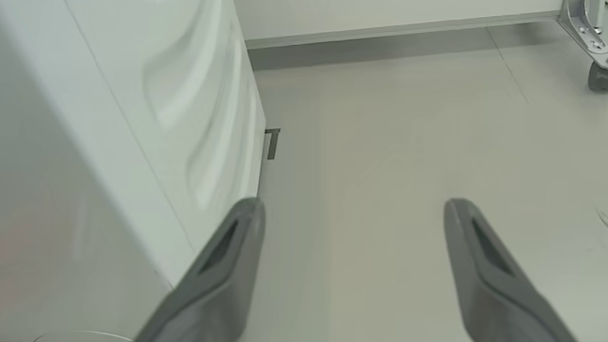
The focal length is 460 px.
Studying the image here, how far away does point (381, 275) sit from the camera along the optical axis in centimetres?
55.5

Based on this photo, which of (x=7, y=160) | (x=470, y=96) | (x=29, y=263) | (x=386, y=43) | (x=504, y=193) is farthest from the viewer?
(x=386, y=43)

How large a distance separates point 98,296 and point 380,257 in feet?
1.097

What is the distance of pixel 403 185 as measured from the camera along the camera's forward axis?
0.669 m

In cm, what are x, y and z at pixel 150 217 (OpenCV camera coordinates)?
(-11.2, 3.4, 34.1)

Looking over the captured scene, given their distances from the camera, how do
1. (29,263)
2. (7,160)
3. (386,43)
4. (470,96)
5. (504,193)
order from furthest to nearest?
(386,43), (470,96), (504,193), (29,263), (7,160)

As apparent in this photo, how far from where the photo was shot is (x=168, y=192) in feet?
1.230

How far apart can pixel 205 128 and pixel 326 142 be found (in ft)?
1.034

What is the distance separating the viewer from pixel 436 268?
54.6 cm

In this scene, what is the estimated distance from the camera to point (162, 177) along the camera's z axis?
14.49 inches

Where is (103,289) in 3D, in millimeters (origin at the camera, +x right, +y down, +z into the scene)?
(-155, 92, 359)

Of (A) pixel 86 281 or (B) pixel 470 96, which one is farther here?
(B) pixel 470 96

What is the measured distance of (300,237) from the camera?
24.52 inches

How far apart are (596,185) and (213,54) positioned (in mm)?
538

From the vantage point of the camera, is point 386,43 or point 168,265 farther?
point 386,43

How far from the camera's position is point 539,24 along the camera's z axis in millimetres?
977

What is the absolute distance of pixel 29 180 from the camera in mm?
285

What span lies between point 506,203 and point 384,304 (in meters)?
0.233

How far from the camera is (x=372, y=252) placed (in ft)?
1.918

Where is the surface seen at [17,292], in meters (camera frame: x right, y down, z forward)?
(-0.220, 0.094, 0.357)

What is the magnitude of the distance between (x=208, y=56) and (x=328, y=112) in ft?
1.108

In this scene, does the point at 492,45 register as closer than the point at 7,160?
No

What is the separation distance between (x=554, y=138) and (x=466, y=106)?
0.158 metres
